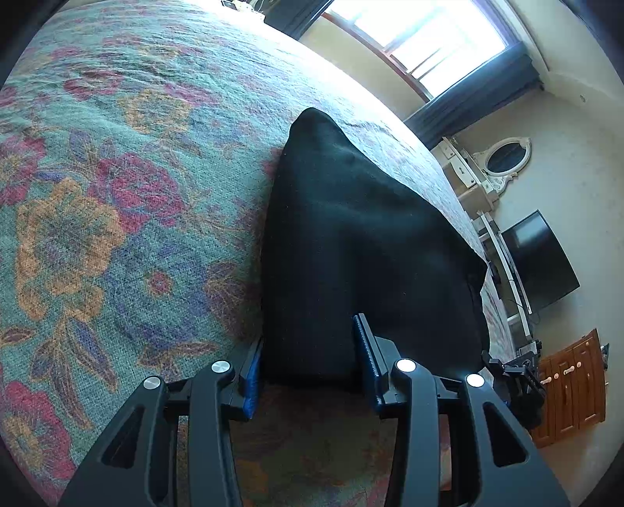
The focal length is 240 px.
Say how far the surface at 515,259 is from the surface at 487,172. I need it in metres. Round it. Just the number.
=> 1.3
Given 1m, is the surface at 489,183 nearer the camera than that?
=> no
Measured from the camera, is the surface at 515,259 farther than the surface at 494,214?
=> no
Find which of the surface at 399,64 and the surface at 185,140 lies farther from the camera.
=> surface at 399,64
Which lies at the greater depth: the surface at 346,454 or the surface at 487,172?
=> surface at 487,172
